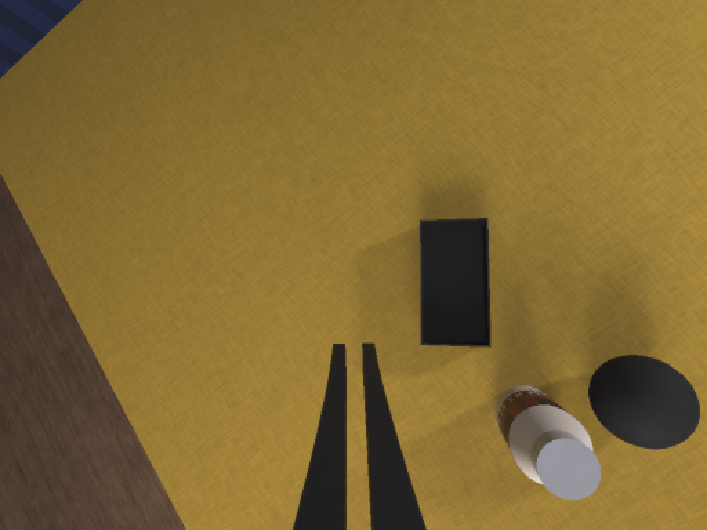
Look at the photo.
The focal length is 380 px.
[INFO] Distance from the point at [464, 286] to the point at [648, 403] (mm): 131 millimeters
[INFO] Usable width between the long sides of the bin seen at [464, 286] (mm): 47 millimeters
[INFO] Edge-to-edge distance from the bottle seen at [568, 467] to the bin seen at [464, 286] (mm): 36 millimeters
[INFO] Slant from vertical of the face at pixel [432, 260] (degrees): 90°
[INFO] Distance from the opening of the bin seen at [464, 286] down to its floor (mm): 21 millimeters
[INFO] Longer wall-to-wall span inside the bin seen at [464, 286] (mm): 91 millimeters
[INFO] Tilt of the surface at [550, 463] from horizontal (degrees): 0°
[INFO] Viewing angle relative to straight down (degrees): 13°
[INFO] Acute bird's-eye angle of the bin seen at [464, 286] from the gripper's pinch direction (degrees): 88°
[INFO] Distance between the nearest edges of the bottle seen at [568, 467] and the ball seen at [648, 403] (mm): 17 millimeters
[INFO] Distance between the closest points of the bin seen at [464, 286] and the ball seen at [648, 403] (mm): 66 millimeters
